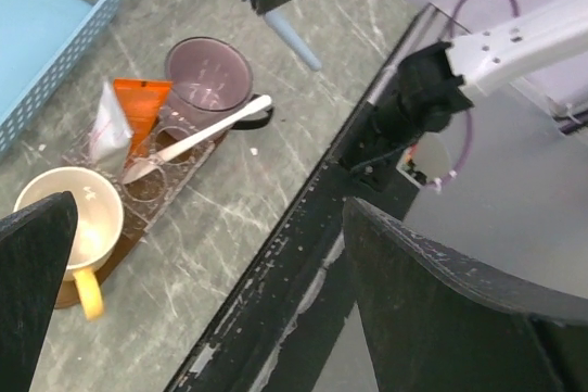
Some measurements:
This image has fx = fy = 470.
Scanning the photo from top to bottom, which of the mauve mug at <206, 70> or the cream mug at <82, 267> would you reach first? the mauve mug
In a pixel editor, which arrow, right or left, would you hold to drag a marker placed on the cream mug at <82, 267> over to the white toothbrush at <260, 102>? right
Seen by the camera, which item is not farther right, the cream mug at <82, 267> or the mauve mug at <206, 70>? the cream mug
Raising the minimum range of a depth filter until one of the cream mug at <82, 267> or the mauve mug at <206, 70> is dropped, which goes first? the cream mug
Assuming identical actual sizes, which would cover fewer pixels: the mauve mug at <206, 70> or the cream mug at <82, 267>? the mauve mug
